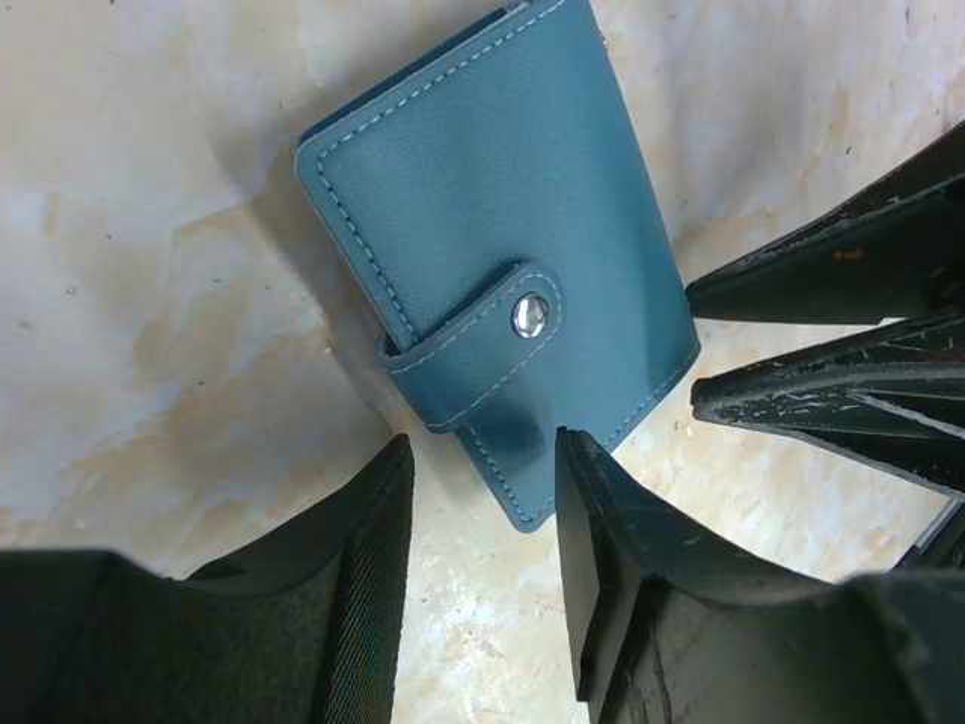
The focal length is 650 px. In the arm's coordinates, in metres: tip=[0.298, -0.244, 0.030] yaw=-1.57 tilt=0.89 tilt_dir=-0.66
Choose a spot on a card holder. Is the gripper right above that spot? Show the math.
Card holder: at (471, 174)
Spot straight below the gripper: (493, 446)
Gap right in the picture ≈ -0.011 m
Gap up in the picture ≈ 0.059 m
Picture right, in the arm's axes = (cos(yaw), sin(yaw)) = (cos(-1.57), sin(-1.57)) = (0.001, -1.000)
Picture up, in the arm's axes = (-sin(yaw), cos(yaw)) = (1.000, 0.001)
Move = gap right · picture right + gap up · picture up = -0.011 · (0.001, -1.000) + 0.059 · (1.000, 0.001) = (0.059, 0.011) m
New position = tip + move = (0.298, -0.244) + (0.059, 0.011) = (0.357, -0.233) m
Distance to move = √(0.059² + 0.011²) = 0.060 m
Lined up (within 0.02 m)? 0.060 ≥ 0.02, so no
